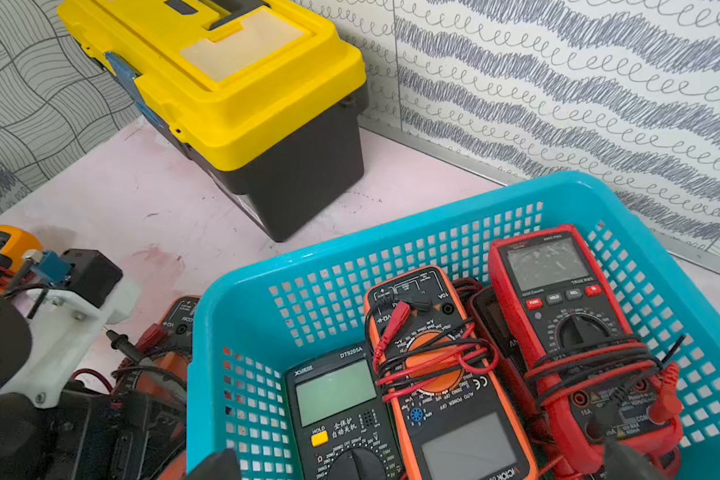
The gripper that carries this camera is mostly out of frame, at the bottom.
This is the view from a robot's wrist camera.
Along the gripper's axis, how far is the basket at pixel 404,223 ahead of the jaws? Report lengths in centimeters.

23.7 cm

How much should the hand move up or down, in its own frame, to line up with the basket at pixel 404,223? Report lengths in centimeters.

Down by 3.9 cm

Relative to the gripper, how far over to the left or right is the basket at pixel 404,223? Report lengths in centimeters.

Left by 1.1 cm

